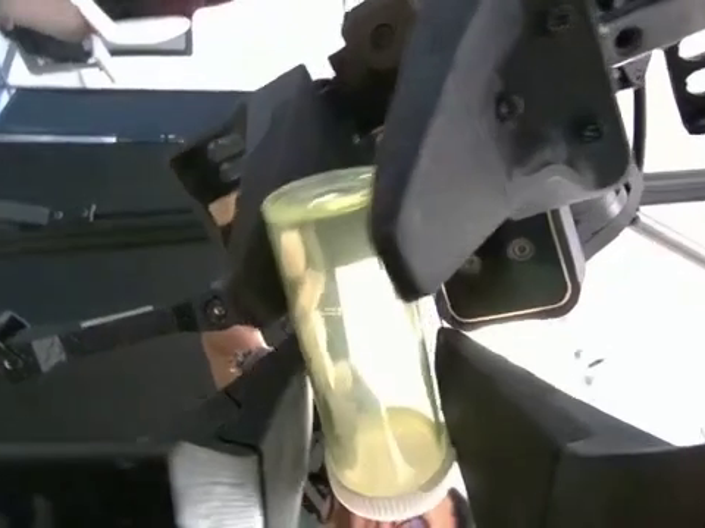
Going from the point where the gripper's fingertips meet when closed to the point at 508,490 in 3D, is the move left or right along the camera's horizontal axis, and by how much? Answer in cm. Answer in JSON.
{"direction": "right", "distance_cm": 1.9}

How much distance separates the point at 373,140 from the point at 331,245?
0.081 m

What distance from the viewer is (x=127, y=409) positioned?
1.837 meters

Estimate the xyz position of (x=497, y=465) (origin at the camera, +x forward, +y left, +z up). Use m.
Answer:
(0.075, -0.023, -0.032)

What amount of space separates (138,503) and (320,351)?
4.9cm

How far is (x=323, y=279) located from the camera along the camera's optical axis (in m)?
0.079

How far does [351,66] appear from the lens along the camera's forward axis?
0.469 ft

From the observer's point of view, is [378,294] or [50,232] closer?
[378,294]

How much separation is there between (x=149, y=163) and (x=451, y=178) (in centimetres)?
265.3

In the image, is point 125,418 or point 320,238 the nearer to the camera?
point 320,238

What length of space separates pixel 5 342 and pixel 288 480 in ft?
2.067

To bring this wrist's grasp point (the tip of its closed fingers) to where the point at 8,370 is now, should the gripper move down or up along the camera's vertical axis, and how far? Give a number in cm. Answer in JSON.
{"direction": "down", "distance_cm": 11.0}

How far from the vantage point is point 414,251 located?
0.223 ft

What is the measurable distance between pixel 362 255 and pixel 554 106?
0.061 m

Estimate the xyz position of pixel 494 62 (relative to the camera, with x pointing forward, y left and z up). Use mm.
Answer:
(93, -27, 39)

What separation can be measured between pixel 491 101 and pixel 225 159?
11.1 centimetres

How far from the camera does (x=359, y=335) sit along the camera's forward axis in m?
0.082

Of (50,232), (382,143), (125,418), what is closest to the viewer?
(382,143)

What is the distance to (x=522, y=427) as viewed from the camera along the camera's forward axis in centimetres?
6.7

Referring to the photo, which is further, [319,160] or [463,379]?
[319,160]

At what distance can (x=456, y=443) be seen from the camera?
0.303 ft

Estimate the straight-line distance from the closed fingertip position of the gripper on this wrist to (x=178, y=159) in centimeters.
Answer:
11.4

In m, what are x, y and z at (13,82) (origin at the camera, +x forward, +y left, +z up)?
(2.667, 1.978, 1.061)

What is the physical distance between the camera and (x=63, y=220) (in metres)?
0.389

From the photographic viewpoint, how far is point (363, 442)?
8.6cm

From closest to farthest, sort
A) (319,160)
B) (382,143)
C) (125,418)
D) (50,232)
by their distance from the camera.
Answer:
1. (382,143)
2. (319,160)
3. (50,232)
4. (125,418)

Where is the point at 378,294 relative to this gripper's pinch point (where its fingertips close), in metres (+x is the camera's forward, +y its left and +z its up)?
(-0.029, 0.000, 0.015)
